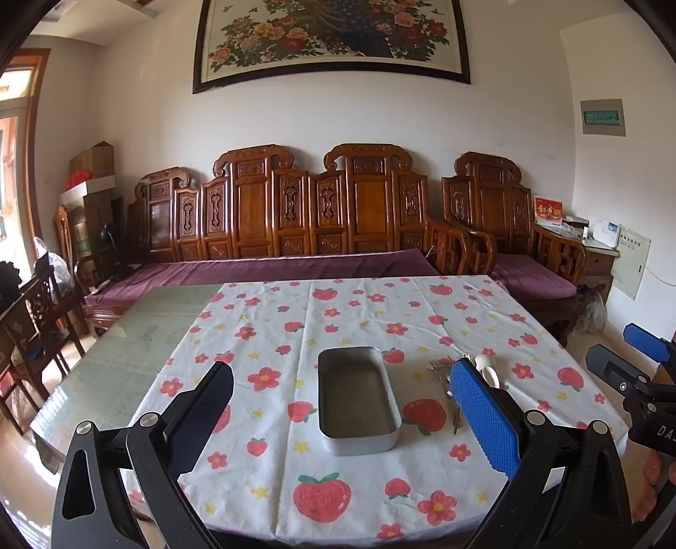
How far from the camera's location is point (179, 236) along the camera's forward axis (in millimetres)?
1561

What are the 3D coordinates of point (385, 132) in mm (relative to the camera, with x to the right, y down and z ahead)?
(280, -862, 1444)

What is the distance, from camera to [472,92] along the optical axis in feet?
4.272

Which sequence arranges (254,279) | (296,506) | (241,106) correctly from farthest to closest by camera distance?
(241,106)
(254,279)
(296,506)

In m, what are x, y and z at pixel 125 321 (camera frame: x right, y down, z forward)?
(-0.727, 0.149, 0.697)

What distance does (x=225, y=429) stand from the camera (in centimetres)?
37.8

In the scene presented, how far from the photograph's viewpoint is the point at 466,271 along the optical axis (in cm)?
103.0

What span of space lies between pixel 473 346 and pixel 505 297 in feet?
1.110

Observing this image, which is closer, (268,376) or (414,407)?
(414,407)

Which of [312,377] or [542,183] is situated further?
[542,183]

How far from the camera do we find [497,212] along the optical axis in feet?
4.902

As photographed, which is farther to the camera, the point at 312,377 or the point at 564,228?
the point at 564,228

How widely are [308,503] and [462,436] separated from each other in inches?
10.39

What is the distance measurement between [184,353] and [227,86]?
163.7cm

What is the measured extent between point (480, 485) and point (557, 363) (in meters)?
0.394

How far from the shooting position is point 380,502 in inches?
10.33

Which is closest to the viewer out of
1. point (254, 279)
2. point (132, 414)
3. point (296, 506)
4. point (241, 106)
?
point (296, 506)

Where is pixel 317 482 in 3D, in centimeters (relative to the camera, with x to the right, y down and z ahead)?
(-3.0, 29.4, 29.7)

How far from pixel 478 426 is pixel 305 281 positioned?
34.49 inches

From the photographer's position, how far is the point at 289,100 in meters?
1.372

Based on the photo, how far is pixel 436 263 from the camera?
1.352 meters

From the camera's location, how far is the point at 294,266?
4.572 ft

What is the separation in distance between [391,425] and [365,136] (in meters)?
1.518
